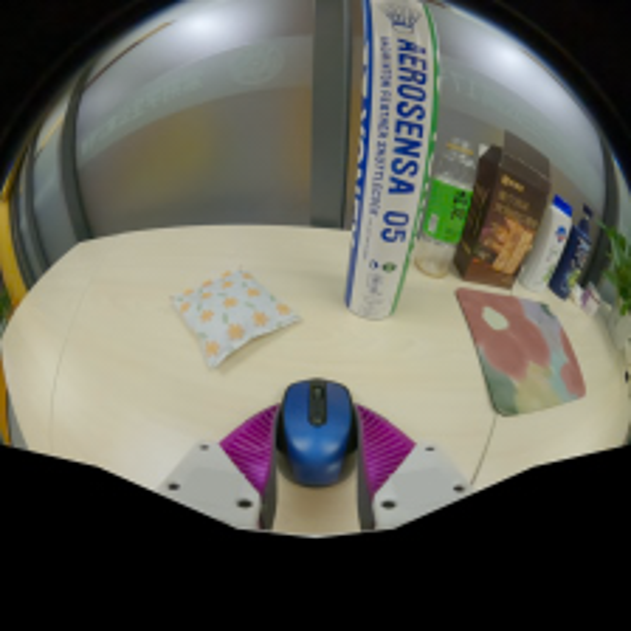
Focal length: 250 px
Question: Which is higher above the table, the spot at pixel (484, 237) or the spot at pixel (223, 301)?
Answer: spot at pixel (484, 237)

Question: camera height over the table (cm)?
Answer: 19.8

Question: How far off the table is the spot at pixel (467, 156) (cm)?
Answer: 19.0

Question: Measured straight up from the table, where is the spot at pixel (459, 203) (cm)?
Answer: 12.3

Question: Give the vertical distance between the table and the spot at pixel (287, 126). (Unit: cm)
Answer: 18.9

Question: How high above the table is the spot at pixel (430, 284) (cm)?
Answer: 0.0

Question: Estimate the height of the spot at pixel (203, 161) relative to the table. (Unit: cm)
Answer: 12.7

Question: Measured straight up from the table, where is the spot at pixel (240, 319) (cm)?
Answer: 2.5

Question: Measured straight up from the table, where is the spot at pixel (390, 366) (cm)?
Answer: 0.0

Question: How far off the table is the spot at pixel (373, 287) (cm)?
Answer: 4.6

